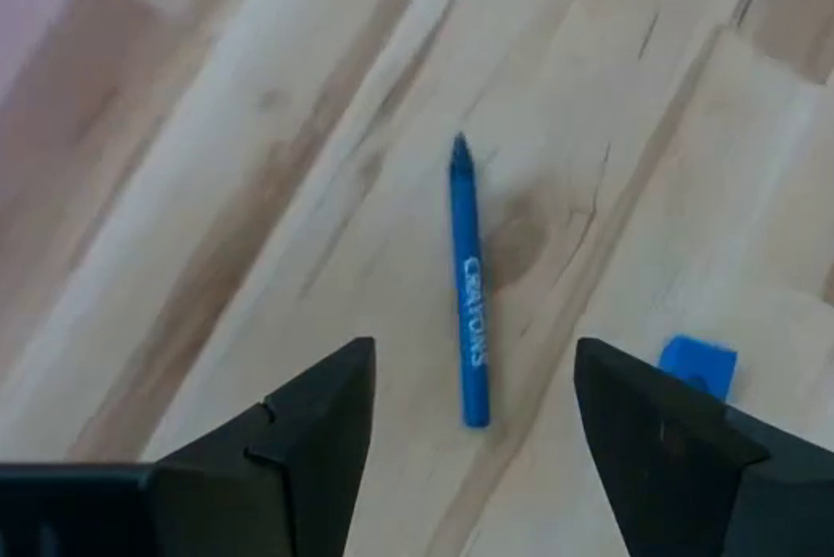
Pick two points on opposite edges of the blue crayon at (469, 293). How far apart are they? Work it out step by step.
Physical size ≈ 9.1 cm
Edge pixels: (461, 134), (476, 427)
Size in pixels = √((476 - 461)² + (427 - 134)²) = 293 px
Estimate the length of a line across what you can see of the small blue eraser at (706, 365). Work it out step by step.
Physical size ≈ 2.4 cm
Edge pixels: (665, 344), (732, 378)
Size in pixels = √((732 - 665)² + (378 - 344)²) = 75 px
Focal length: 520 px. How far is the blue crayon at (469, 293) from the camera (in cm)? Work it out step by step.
Depth = focal length · physical size / size in pixels = 520 · 9.1 / 293 = 16.2 cm
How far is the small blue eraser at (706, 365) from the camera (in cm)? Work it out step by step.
Depth = focal length · physical size / size in pixels = 520 · 2.4 / 75 = 16.6 cm
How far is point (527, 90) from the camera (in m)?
0.168
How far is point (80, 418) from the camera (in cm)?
15.2
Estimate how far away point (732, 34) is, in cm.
17.5
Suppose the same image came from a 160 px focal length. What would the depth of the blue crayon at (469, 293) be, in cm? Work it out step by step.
Depth = focal length · physical size / size in pixels = 160 · 9.1 / 293 = 5.0 cm
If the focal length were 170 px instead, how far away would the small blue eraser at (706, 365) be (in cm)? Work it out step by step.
Depth = focal length · physical size / size in pixels = 170 · 2.4 / 75 = 5.4 cm
